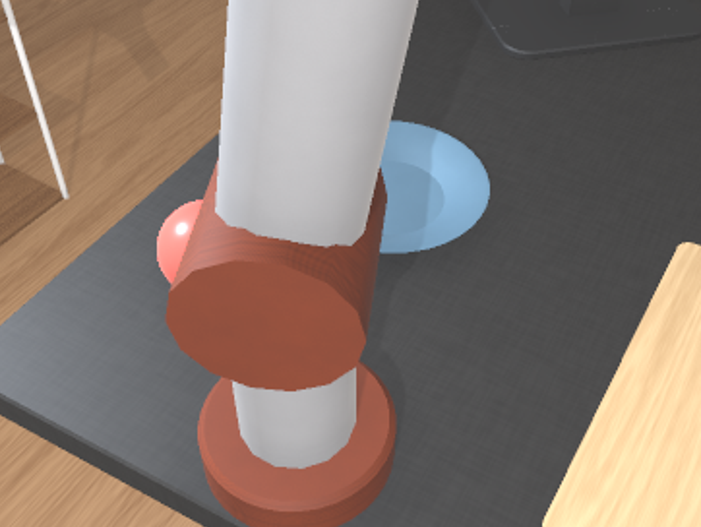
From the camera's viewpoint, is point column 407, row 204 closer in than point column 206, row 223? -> No
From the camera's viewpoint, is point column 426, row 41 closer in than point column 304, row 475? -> No
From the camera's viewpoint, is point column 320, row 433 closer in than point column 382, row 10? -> No
